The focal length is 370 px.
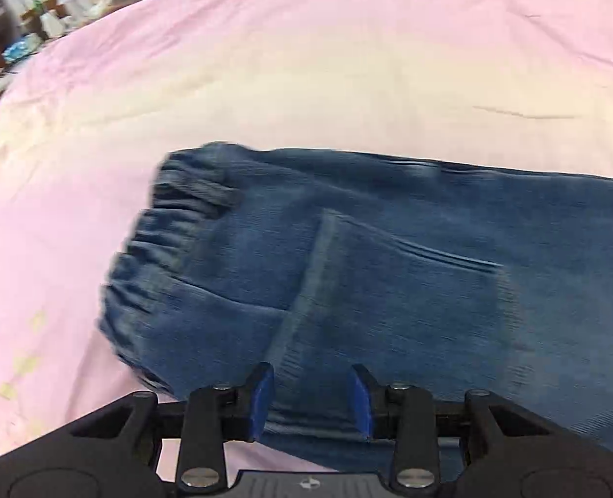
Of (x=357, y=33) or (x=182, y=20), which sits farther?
(x=182, y=20)

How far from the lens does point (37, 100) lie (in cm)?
44.4

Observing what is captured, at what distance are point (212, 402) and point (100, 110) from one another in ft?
1.398

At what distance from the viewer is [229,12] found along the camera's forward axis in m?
0.458

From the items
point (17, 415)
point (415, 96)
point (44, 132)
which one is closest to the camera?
point (17, 415)

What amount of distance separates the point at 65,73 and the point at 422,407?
669 mm

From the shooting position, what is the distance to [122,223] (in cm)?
26.1

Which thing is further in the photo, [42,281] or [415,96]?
[415,96]

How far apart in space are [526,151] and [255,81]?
270 mm

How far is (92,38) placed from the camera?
47.7 cm

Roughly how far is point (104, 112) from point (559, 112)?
1.660 ft

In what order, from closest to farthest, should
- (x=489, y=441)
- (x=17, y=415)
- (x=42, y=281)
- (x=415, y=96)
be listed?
(x=489, y=441) < (x=17, y=415) < (x=42, y=281) < (x=415, y=96)

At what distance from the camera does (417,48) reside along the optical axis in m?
0.365

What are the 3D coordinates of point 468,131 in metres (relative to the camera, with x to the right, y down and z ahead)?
(0.137, -0.104, 0.281)

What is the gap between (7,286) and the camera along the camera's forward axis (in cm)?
24.3

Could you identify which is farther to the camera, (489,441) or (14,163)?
(14,163)

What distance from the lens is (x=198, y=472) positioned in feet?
0.193

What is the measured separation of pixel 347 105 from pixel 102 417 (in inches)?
12.01

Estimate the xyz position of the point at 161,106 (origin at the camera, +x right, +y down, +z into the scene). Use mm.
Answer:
(-156, -157, 353)

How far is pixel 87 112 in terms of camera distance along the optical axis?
384 millimetres

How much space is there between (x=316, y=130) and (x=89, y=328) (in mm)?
232

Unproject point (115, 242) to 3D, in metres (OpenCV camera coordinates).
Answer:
(-0.144, -0.007, 0.251)

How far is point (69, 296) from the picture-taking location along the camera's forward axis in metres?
0.228
